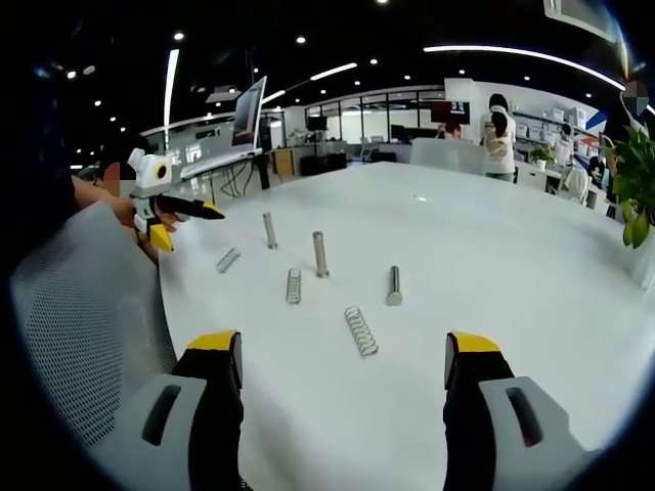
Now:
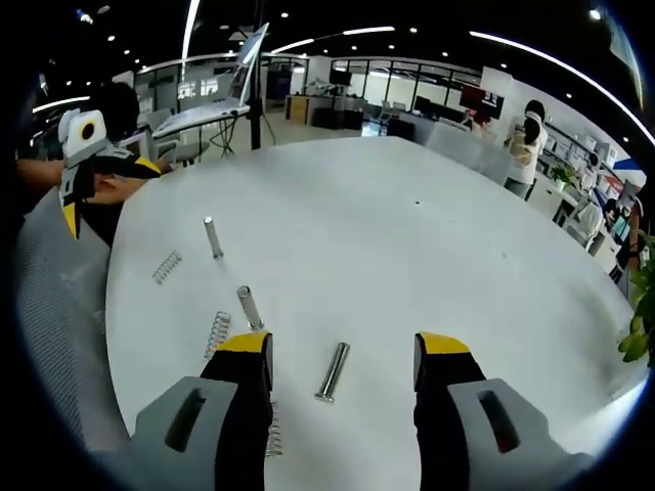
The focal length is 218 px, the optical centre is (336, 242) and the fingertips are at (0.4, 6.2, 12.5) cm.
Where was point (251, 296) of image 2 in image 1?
[321, 239]
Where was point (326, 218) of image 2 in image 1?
[349, 217]
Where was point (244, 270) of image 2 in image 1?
[298, 251]
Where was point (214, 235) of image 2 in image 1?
[270, 226]
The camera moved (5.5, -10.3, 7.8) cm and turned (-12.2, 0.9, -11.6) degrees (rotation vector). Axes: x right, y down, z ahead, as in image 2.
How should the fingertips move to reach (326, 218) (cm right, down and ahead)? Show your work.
In image 1: (349, 217)
Lens distortion: small
With the camera's turn undone = (349, 217) rotated by (12.2, -0.9, 11.6) degrees = (356, 171)
Parallax in y = 171 − 218 = -47 px
Pixels from centre = 171 − 242 = -71 px
Depth = (focal length × move down − pixels from centre × move ahead) / parallax = (218 × (-10.3) − (-71) × 7.8) / (-47) = (-2245.4 − (-553.8)) / (-47) = -1691.6 / (-47) = 36.0 cm
Right of the camera = (x − centre x) × depth / focal length = (326 − 336) × 36.0 / 218 = -1.7 cm
Down from the camera = (y − centre y) × depth / focal length = (218 − 242) × 36.0 / 218 = -4.0 cm
From the fingertips = (right, down, depth) − fingertips = (-1.7, -4.0, 36.0) − (0.4, 6.2, 12.5) = (-2.1, -10.2, 23.5) cm
Is that point where the fingertips would close? no
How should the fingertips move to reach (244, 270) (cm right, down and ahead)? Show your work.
In image 1: (298, 251)
Lens distortion: small
With the camera's turn undone = (298, 251) rotated by (12.2, -0.9, 11.6) degrees = (297, 196)
Parallax in y = 196 − 270 = -74 px
Pixels from centre = 196 − 242 = -46 px
Depth = (focal length × move down − pixels from centre × move ahead) / parallax = (218 × (-10.3) − (-46) × 7.8) / (-74) = (-2245.4 − (-358.8)) / (-74) = -1886.6 / (-74) = 25.5 cm
Right of the camera ≈ -11.6 cm
Down from the camera ≈ 3.6 cm
From the fingertips = (right, down, depth) − fingertips = (-11.6, 3.6, 25.5) − (0.4, 6.2, 12.5) = (-12.0, -2.6, 13.0) cm
Is that point where the fingertips would close? no
